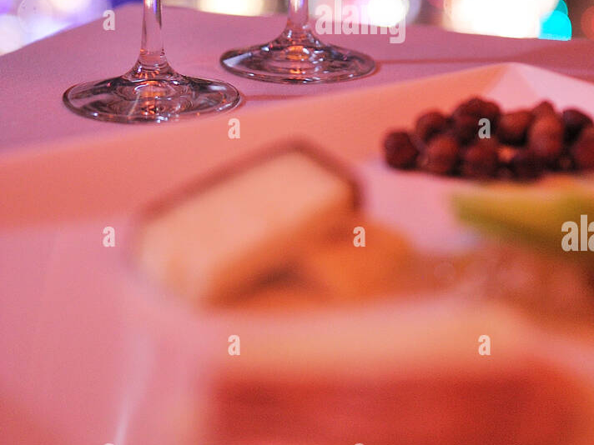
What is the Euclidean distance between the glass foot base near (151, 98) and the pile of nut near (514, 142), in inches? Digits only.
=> 5.6
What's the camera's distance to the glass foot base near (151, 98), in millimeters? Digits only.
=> 664
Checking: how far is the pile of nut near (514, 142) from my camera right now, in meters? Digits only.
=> 0.602
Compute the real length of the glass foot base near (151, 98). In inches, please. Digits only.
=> 2.6
